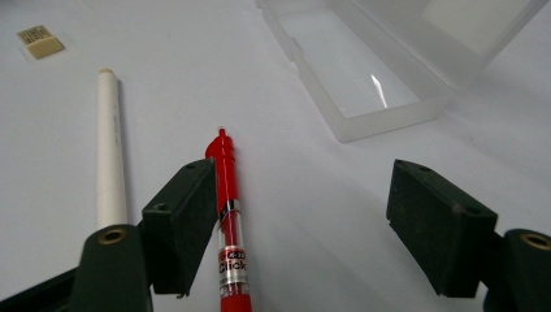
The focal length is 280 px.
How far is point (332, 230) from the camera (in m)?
0.13
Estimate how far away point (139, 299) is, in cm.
4.7
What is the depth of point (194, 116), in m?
0.19
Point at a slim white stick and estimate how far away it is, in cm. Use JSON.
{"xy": [112, 193], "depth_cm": 14.0}
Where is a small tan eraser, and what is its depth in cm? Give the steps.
Pixel: (43, 43)
Endpoints: (29, 49), (50, 34)
Size in the image = √((50 - 29)² + (49 - 34)²) = 26 px
Real size ≈ 2.1 cm
Distance = focal length × real size / size in the image = 280 × 2.1 / 26 = 22.6 cm
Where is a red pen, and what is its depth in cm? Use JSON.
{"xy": [231, 256], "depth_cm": 11.7}
